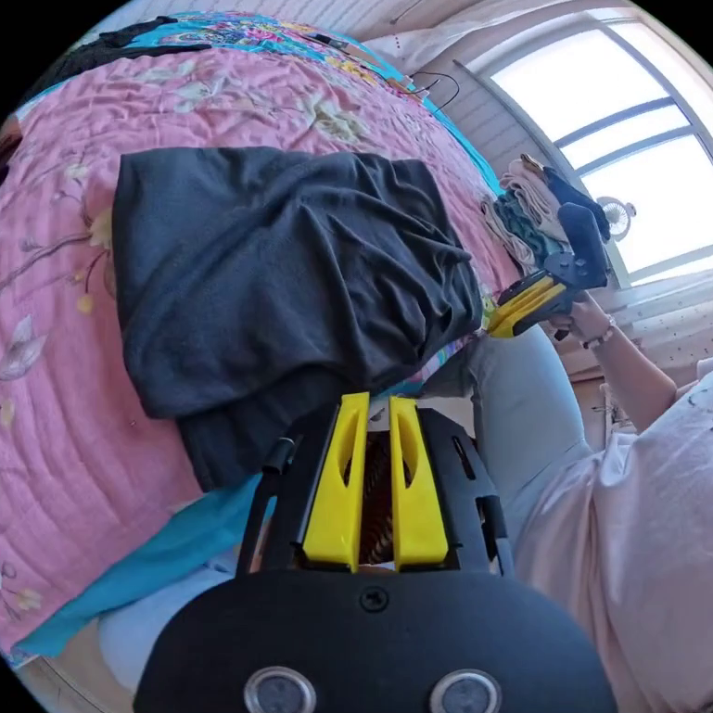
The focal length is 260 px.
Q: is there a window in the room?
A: yes, there's a bright window on the right side.
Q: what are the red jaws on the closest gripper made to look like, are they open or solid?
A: the jaws are actually yellow, not red, and they have open slots in them.
Q: i need the depth for the surface at (445, 243)
In centimeters, please. Just the number.
A: 38.2
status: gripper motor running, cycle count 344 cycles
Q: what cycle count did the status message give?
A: it gave a count of 344 cycles.
Q: What depth would a depth sensor at the camera report for the surface at (388, 237) in centimeters? Just the number.
A: 32.5
Q: How far is the surface at (536, 371) from the point at (279, 284) in centimeters? Just the number.
A: 41.8
Q: Of the surface at (511, 360) and the point at (279, 284), which one is farther from the camera?
A: surface at (511, 360)
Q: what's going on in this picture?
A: a dark piece of fabric lies on a pink floral bedspread in front of a black and yellow gripper, while a person beside the bed holds another gripper near a stack of folded clothes by a window.
